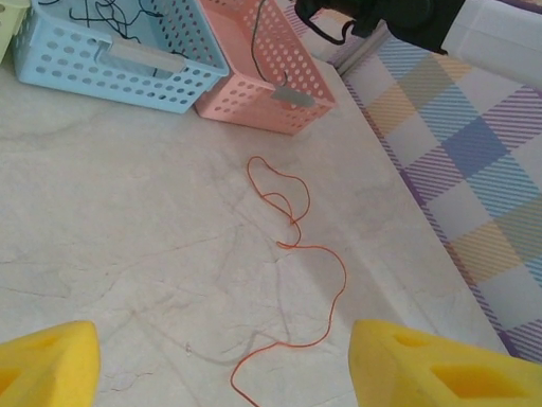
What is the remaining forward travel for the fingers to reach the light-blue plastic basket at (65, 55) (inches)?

roughly 12.2 in

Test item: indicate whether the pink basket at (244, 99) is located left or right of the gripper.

right

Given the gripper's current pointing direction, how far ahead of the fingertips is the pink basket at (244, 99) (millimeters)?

roughly 435 mm

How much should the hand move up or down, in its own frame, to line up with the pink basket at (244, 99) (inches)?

down: 2.2 in

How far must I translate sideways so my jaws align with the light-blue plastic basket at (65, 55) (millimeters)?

left: 137 mm

